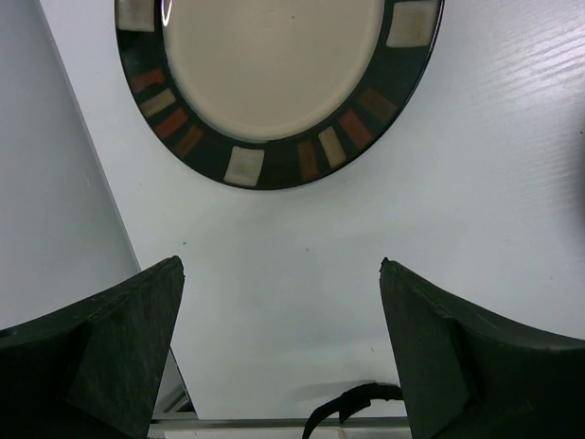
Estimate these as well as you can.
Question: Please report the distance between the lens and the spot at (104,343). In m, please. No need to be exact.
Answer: Roughly 0.09 meters.

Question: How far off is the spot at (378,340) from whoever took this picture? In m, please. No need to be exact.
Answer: Roughly 0.27 meters from the viewpoint.

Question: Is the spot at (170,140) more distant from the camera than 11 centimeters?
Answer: yes

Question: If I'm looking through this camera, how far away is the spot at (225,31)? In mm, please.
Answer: Approximately 260 millimeters.

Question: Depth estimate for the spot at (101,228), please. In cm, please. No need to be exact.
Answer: Roughly 44 centimeters from the viewpoint.

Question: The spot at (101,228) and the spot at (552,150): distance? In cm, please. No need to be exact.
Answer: It's about 44 centimeters.

